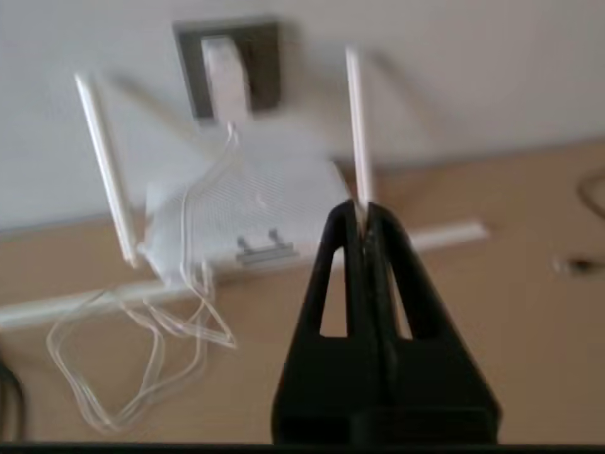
Wider than 1 cm? I mean the adapter.
(A) Yes
(B) No
A
What depth does the camera see the adapter at?
(A) 165.0 cm
(B) 35.8 cm
(C) 76.9 cm
B
